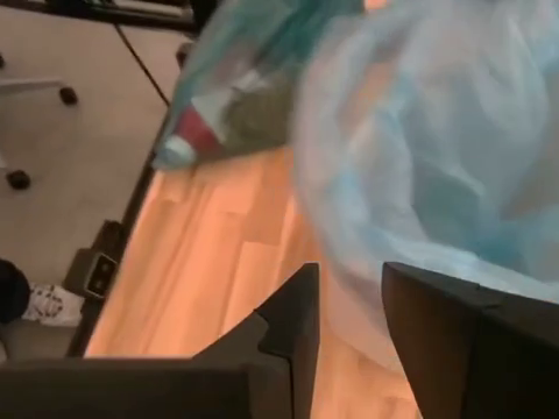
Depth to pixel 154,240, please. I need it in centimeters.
Pixel 154,240 sits about 48.6 centimeters away.

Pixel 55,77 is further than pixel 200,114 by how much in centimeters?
Just about 104.8 centimeters.

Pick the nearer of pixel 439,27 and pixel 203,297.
Pixel 439,27 is nearer.

